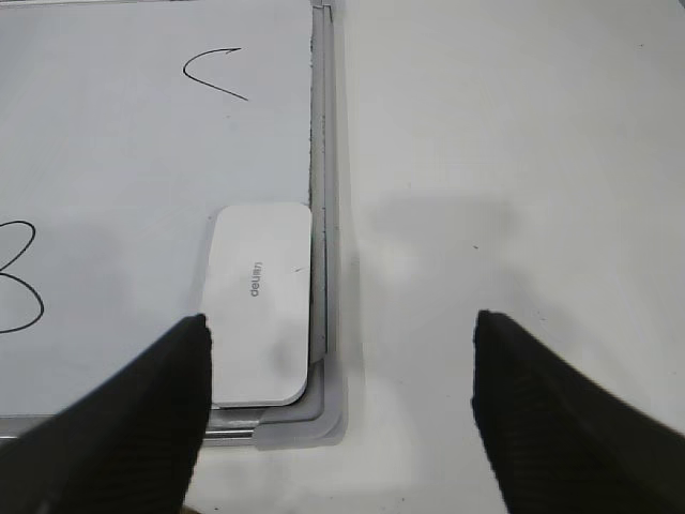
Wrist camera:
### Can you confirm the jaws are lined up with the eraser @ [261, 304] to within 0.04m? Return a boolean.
false

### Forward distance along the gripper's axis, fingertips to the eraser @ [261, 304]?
approx. 15.3cm

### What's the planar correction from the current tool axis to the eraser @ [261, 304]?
4.1cm to the left, 8.2cm down

